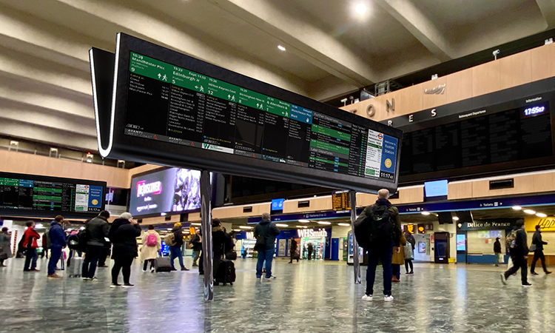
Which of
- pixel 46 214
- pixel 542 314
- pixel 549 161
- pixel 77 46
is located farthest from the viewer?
pixel 77 46

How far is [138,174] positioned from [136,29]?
22755 mm

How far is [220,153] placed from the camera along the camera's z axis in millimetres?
4004

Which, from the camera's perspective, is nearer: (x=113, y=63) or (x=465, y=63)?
(x=113, y=63)

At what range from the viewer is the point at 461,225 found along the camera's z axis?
2606 cm

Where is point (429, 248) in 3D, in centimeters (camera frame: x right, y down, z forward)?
(1032, 555, 2775)

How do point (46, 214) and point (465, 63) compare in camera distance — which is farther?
point (465, 63)

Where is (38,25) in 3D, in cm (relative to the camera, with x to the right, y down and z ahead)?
(-950, -561, 1627)

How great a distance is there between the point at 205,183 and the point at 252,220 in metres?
21.6

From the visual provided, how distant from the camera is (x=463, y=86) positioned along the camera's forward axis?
15125 millimetres

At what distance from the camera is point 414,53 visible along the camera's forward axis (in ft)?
58.2

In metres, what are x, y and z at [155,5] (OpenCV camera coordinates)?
(-4.60, -6.04, 15.34)

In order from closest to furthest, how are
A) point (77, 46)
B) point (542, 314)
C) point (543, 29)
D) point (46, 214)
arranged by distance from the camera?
point (542, 314)
point (46, 214)
point (543, 29)
point (77, 46)

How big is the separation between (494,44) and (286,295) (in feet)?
45.3

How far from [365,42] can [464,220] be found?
327 inches

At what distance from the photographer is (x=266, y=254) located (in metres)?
10.3

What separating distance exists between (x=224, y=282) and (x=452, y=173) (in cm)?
993

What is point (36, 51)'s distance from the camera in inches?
703

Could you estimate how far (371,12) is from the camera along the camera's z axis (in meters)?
15.3

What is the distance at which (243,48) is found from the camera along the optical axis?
18.3m

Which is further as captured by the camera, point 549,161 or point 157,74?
point 549,161

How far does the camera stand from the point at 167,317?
4.24m

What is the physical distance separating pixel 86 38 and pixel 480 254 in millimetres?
24967
